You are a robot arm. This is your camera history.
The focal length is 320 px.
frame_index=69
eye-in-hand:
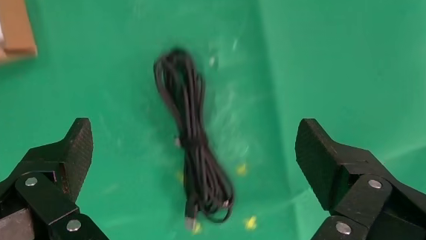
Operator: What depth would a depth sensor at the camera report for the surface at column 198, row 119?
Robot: 0.407 meters
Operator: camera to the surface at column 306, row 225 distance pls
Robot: 0.438 meters
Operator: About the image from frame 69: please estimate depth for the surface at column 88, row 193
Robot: 0.439 meters
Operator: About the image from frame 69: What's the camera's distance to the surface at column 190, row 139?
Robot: 0.406 meters
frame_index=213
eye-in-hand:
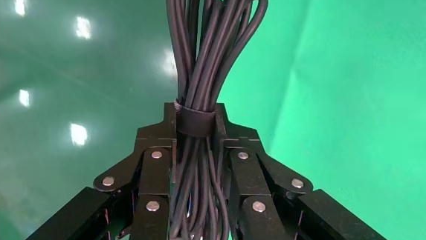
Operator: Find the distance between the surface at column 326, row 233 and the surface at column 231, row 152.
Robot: 0.045 meters
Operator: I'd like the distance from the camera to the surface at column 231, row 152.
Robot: 0.128 meters
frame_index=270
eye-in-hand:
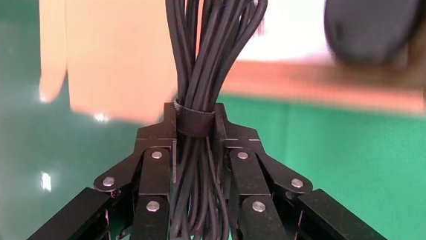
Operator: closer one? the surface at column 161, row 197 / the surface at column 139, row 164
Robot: the surface at column 161, row 197
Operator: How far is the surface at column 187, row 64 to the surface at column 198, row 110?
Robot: 0.022 meters
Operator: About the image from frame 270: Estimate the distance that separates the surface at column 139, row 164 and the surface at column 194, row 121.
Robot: 0.041 meters
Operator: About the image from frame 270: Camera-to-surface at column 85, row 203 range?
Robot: 0.095 meters
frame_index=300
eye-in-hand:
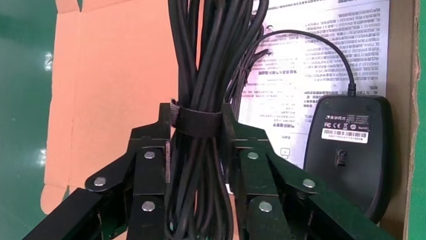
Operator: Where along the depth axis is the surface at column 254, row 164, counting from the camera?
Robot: 0.120 meters
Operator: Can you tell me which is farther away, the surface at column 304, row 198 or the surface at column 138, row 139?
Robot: the surface at column 138, row 139
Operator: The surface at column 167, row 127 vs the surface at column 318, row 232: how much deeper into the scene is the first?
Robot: 0.040 meters
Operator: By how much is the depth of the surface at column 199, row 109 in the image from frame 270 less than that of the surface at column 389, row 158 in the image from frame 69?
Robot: 0.273 meters
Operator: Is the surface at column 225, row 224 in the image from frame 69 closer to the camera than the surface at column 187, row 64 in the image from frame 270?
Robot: no
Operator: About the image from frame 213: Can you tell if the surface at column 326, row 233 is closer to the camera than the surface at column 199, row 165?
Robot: yes
